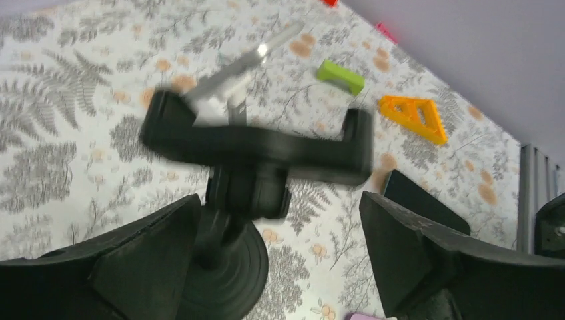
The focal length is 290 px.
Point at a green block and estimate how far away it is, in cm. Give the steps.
Location: (332, 71)
Edge pixels: (319, 68), (362, 88)
Size in the image = sqrt((362 - 319)**2 + (88 - 68)**2) = 47 px
Actual size ~ 7.7 cm
Depth = focal length * actual size / size in the image = 290 * 7.7 / 47 = 47.5 cm
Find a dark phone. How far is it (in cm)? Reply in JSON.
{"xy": [405, 193], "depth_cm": 40.0}
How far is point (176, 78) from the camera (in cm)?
36.4
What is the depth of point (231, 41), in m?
0.438
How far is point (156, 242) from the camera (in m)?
0.098
